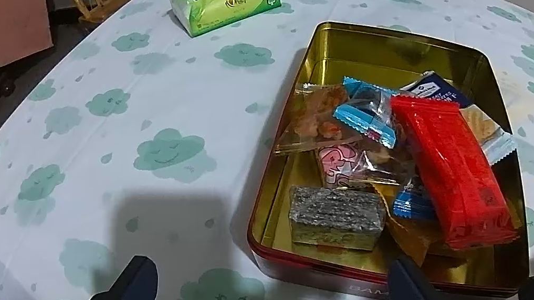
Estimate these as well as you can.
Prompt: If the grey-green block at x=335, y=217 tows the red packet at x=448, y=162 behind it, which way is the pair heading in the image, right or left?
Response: Left

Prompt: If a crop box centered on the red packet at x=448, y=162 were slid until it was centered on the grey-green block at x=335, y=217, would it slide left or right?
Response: Left

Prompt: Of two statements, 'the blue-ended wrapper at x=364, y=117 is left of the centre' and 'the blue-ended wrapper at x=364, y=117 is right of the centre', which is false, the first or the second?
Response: The first

